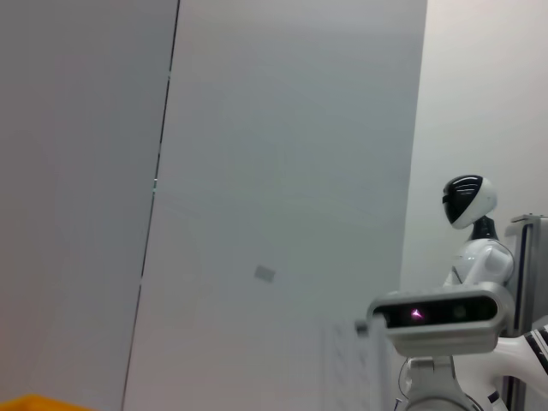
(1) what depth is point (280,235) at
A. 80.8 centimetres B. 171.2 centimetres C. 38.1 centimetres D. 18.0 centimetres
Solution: A.
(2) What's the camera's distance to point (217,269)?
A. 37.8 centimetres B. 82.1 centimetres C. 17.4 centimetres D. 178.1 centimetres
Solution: B.
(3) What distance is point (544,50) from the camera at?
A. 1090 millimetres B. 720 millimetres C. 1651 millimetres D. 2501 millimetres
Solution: D.
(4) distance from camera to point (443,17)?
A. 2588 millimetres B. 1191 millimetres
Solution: A.
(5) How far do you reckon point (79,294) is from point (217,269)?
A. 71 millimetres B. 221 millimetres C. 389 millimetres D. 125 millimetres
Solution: B.
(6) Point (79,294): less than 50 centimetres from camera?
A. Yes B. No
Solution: B.
